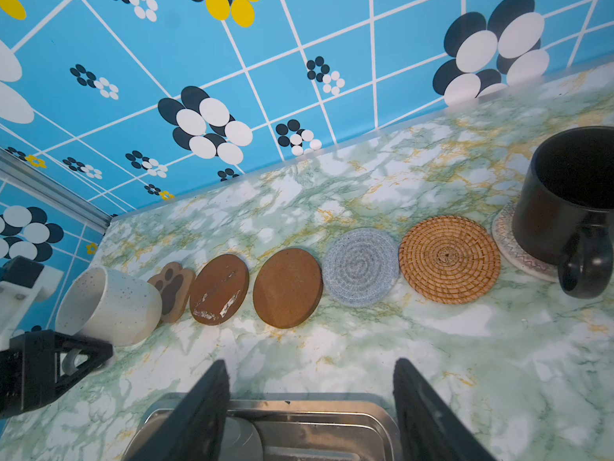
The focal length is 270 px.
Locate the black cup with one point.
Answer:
(590, 205)

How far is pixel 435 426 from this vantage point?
2.47 inches

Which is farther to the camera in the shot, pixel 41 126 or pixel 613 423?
pixel 41 126

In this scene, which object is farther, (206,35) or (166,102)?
(166,102)

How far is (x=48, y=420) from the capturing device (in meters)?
0.46

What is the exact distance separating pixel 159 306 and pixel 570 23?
700 millimetres

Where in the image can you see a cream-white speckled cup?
(110, 304)

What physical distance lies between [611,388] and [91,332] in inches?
20.69

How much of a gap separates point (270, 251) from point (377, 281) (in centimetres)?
18.1

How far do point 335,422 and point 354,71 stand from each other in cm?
45.8

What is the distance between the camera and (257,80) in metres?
0.45

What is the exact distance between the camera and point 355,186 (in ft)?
1.41

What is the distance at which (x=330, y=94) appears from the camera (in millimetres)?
456

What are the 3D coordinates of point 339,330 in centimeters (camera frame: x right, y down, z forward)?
(4.1, 11.5, 33.0)

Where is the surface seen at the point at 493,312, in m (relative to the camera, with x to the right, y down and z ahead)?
(0.193, 0.079, 0.274)

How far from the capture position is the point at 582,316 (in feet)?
0.80

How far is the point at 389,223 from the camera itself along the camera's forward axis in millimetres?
371

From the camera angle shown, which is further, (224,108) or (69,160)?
(69,160)

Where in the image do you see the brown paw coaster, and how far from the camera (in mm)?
[172,289], 480 mm

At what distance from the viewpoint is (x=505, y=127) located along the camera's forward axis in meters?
0.37
